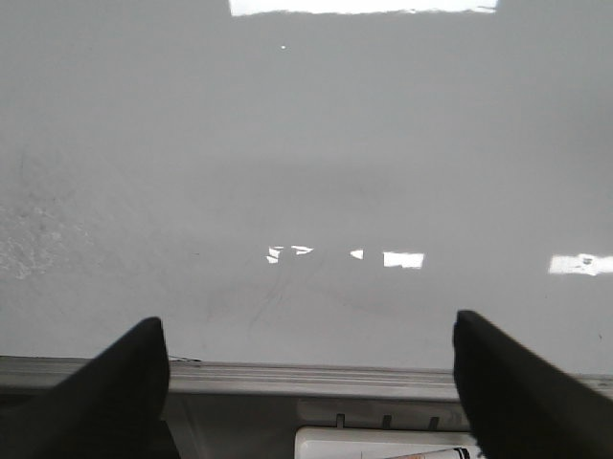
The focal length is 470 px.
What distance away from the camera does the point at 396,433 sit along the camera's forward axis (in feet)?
1.356

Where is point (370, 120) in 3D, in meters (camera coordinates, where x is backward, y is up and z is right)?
(-0.295, 0.062, 0.038)

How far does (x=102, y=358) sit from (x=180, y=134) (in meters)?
0.232

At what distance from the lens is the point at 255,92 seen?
299mm

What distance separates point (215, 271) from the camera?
0.302 meters

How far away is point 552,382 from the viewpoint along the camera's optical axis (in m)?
0.081

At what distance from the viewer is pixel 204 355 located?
11.91 inches

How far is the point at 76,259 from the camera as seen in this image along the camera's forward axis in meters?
0.307

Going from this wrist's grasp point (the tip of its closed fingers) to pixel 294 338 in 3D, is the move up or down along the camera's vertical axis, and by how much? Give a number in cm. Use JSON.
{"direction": "down", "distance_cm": 4.5}

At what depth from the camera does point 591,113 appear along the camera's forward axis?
0.946 ft

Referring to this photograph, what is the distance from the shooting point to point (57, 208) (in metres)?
0.307

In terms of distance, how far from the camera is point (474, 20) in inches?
11.42

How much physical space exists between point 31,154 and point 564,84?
33.9 centimetres

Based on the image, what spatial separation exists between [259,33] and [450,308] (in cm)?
21.0

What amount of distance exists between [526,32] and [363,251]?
0.166 metres

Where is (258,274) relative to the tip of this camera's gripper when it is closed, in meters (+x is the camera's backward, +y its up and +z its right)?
(-0.183, -0.004, -0.034)

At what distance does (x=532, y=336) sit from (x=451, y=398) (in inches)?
2.47

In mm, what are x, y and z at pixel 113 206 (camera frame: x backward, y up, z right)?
(-305, 9, -127)

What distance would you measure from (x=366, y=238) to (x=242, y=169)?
90 mm

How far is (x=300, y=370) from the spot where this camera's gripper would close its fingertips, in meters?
0.192

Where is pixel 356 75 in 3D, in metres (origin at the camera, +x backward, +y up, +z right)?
(-0.295, 0.091, 0.029)

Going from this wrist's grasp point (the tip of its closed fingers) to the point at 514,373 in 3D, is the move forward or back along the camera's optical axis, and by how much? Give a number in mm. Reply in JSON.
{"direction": "back", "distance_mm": 34}
